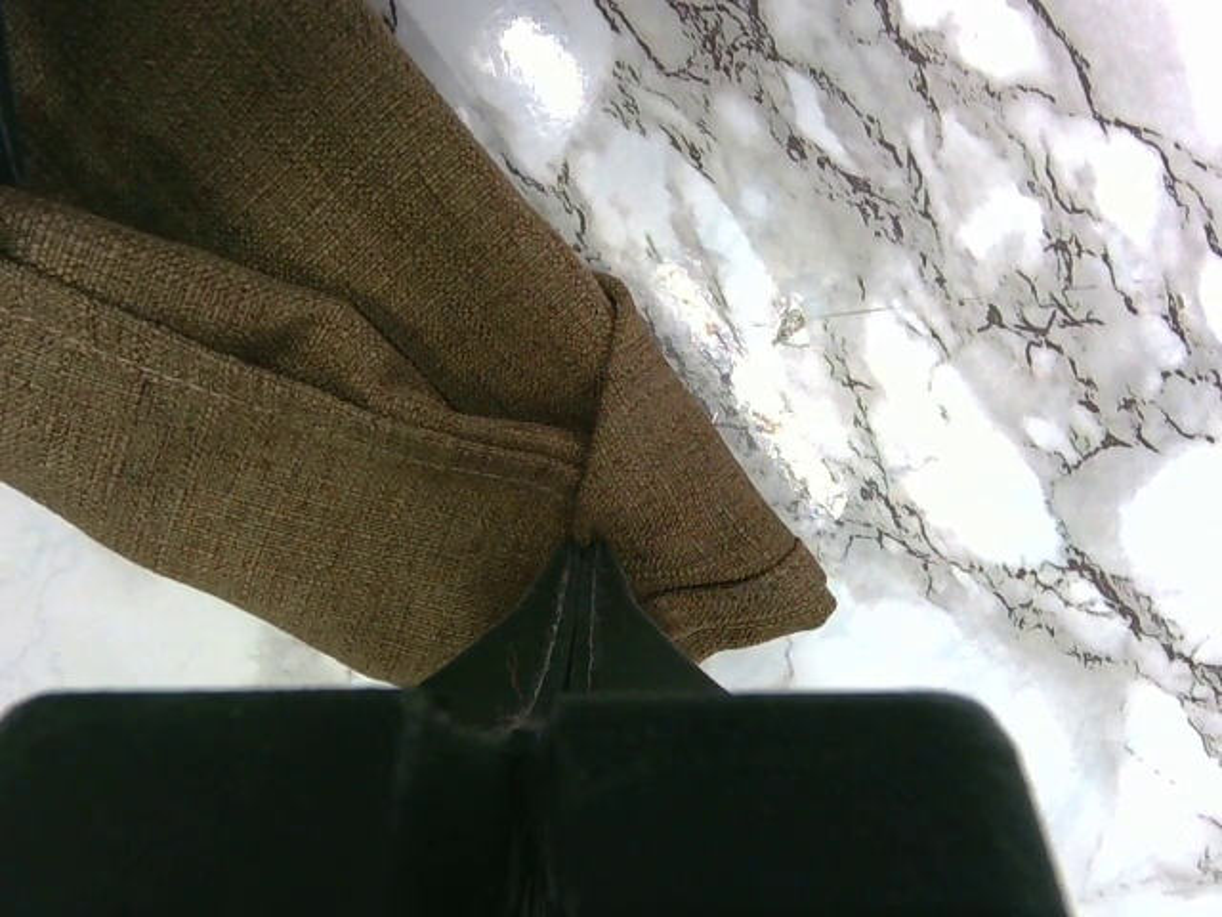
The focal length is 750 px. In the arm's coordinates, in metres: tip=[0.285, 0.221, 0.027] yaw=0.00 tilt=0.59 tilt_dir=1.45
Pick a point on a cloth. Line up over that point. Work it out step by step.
Cloth: pixel (316, 373)
Where the gripper would land: (582, 535)
Error right in the picture ≈ -0.045 m
Error up in the picture ≈ 0.041 m
Picture right, in the arm's axes = (cos(yaw), sin(yaw)) = (cos(0.00), sin(0.00)) = (1.000, 0.000)
Picture up, in the arm's axes = (-sin(yaw), cos(yaw)) = (0.000, 1.000)
Move = error right × picture right + error up × picture up = -0.045 × (1.000, 0.000) + 0.041 × (0.000, 1.000) = (-0.045, 0.041) m
Target = tip + move = (0.285, 0.221) + (-0.045, 0.041) = (0.240, 0.262) m
Distance to move = √((-0.045)² + 0.041²) = 0.061 m
Lined up already (within 0.02 m)? 0.061 ≥ 0.02, so no
